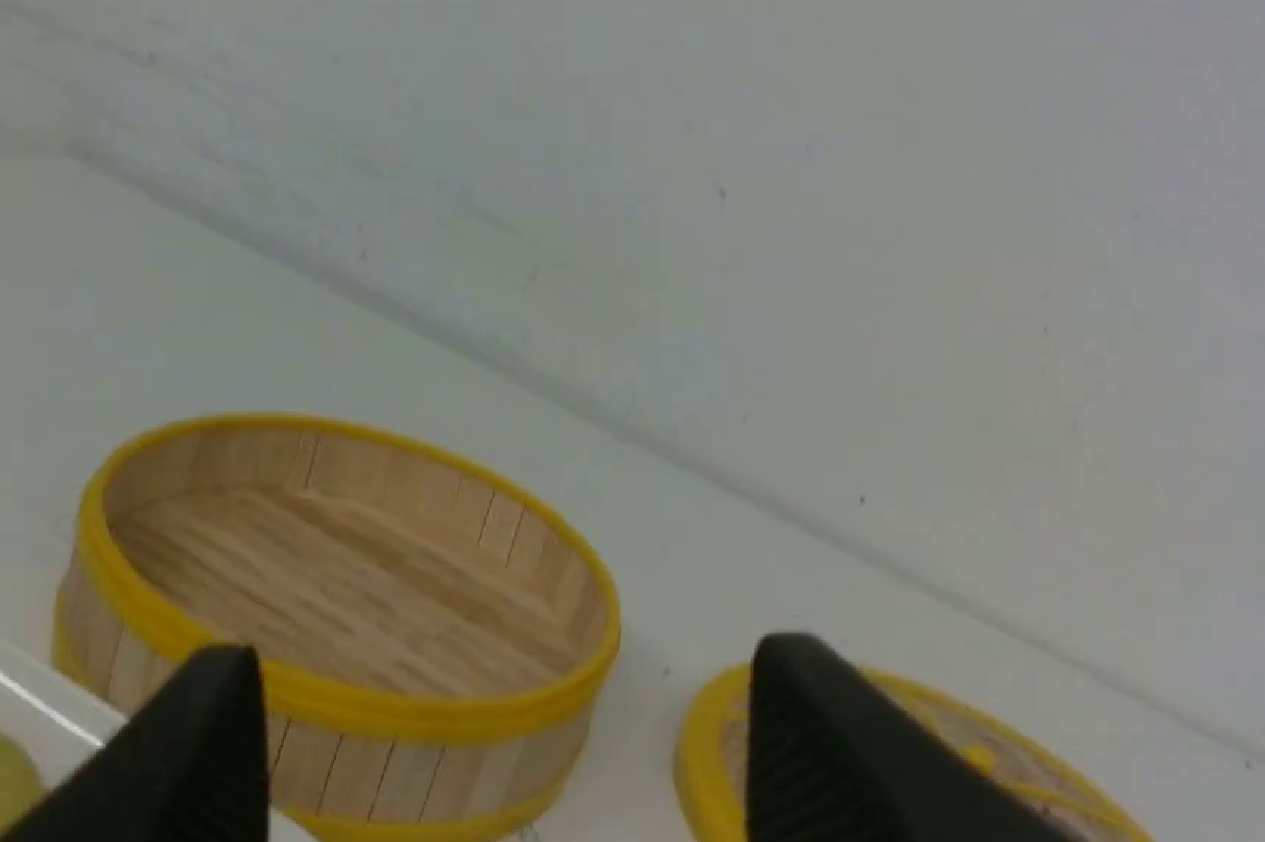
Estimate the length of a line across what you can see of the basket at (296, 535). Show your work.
Physical span ≈ 22.4 cm
Opposite edges: (109, 459), (571, 765)
Apparent span = √((571 - 109)² + (765 - 459)²) = 554 px
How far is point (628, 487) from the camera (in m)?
0.843
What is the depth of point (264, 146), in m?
1.084
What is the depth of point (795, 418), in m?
0.861
